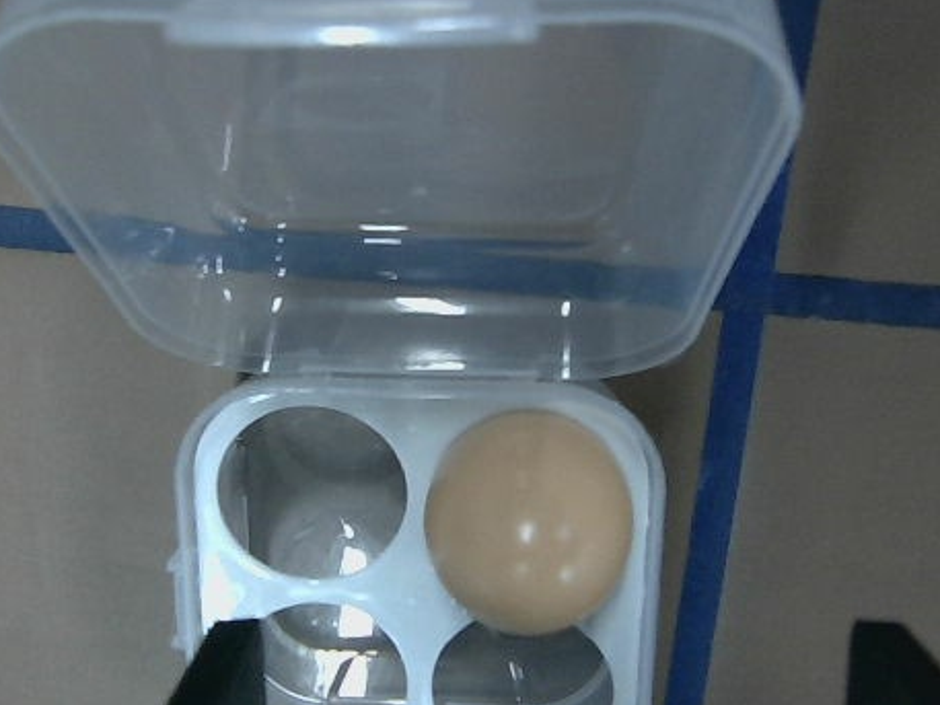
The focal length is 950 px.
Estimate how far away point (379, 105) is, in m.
0.21
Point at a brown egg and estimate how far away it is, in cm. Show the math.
Pixel: (529, 508)
Opposite edges: (527, 412), (527, 634)
Span in the image = 634 - 412 = 222 px
Physical span ≈ 4.4 cm
Depth = focal length × physical span / span in the image = 950 × 4.4 / 222 = 18.8 cm
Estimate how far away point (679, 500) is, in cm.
23.6
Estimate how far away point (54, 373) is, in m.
0.23
